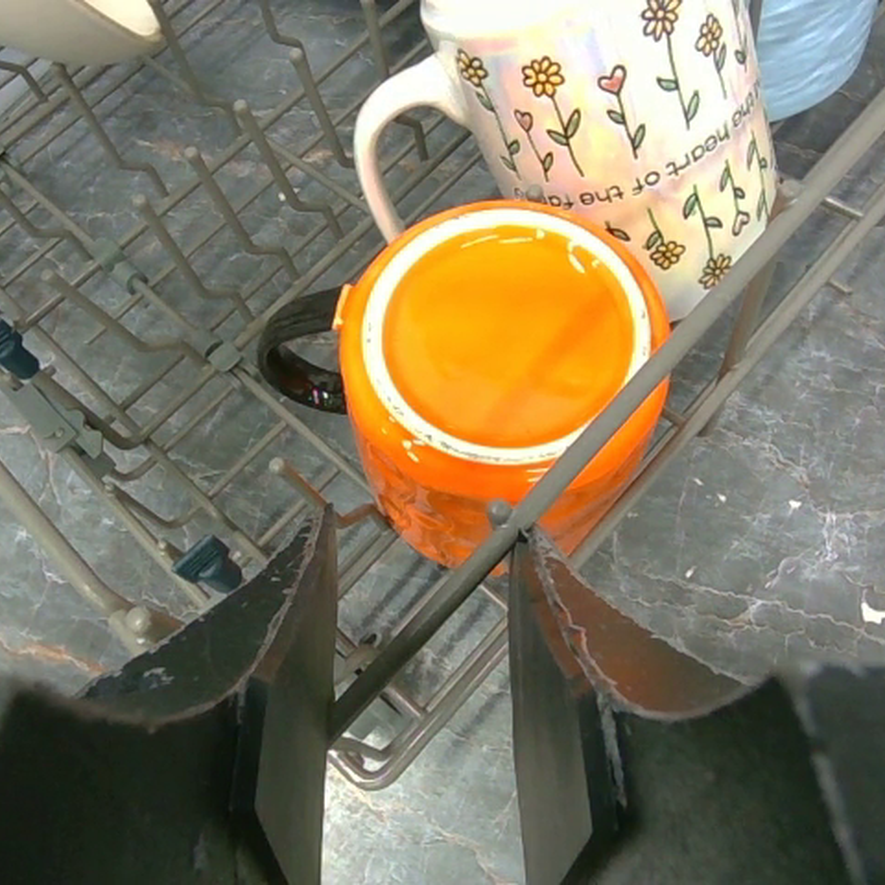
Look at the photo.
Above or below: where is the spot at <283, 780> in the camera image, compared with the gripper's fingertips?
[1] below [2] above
[1] below

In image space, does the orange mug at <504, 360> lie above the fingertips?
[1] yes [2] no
[1] yes

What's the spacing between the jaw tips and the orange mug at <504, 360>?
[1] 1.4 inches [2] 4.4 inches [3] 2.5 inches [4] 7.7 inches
[3] 2.5 inches

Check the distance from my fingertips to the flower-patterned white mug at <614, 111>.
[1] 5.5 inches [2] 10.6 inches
[1] 5.5 inches

